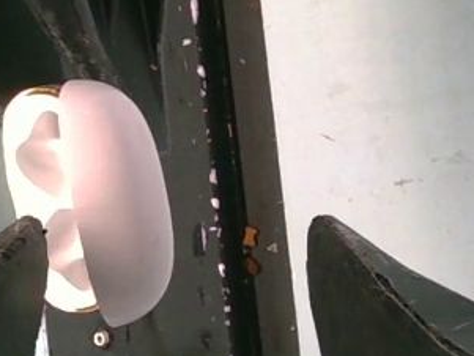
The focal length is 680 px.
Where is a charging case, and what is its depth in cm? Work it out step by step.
Location: (81, 150)
Edges: (64, 84), (117, 325)
Span in pixels = √((117 - 64)² + (325 - 84)²) = 247 px
True span ≈ 5.1 cm
Distance = focal length · true span / span in pixels = 680 · 5.1 / 247 = 14.0 cm
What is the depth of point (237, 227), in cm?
34.4
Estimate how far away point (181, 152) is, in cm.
35.1
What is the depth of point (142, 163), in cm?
13.7
